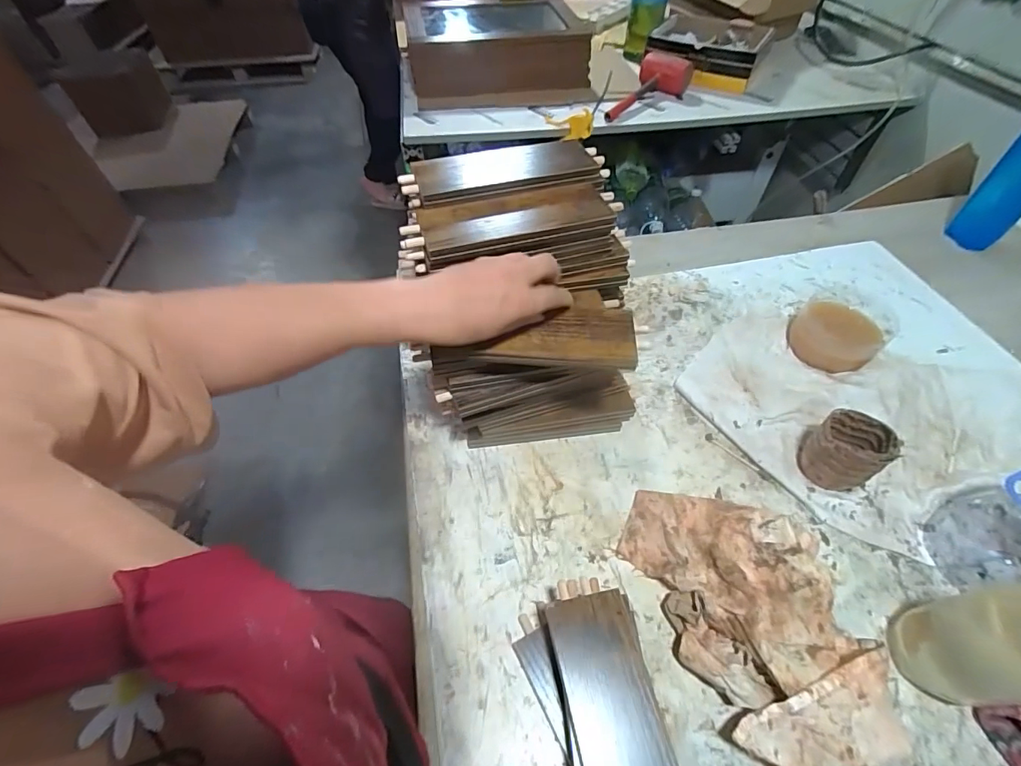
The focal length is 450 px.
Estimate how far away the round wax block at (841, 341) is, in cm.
60.7
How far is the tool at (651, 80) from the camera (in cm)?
118.2
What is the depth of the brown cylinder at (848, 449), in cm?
49.1
